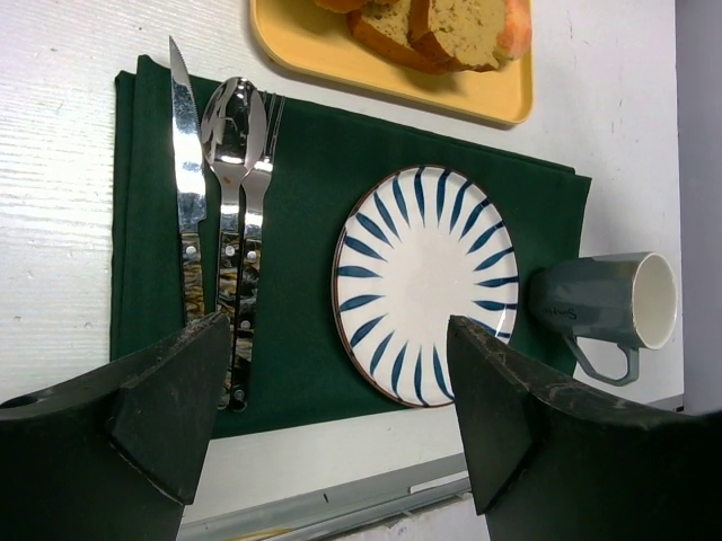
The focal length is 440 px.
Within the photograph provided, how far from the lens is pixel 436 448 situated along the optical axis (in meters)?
0.40

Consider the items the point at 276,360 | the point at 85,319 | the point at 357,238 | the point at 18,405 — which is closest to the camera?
the point at 18,405

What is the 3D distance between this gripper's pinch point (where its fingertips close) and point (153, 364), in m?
0.07

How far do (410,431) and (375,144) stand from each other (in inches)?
9.60

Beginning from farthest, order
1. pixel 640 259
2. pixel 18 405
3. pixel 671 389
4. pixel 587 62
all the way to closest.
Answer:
pixel 671 389
pixel 587 62
pixel 640 259
pixel 18 405

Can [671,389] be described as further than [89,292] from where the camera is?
Yes

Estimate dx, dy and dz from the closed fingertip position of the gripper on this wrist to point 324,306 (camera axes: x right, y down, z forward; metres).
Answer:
(-0.016, 0.007, 0.182)

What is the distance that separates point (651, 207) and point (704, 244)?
0.472ft

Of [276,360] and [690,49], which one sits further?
[690,49]

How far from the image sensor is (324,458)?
341mm

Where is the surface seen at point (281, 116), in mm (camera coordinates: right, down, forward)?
(-49, -109, 305)

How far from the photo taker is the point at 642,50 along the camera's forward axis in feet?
2.03

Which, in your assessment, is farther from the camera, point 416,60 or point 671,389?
point 671,389

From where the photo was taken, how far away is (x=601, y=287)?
1.250ft

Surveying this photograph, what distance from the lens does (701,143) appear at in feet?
2.25

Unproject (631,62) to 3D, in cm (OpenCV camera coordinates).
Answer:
(38.3, -29.2, 60.2)

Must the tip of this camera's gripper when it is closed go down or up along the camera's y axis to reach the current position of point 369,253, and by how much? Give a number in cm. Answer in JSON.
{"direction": "up", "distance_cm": 3.4}

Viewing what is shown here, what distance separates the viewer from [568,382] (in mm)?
89

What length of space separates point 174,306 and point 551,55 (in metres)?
0.49

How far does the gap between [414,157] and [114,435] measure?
328 mm

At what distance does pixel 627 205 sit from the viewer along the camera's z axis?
0.59 m

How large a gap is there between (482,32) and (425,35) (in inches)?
2.53

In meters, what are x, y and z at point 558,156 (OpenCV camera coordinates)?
(0.239, -0.137, 0.508)

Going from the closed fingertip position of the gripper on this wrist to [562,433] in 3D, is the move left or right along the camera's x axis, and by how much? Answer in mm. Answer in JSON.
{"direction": "right", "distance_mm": 38}

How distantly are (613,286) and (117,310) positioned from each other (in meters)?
0.38

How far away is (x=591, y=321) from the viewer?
15.48 inches

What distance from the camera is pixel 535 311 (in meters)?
0.45
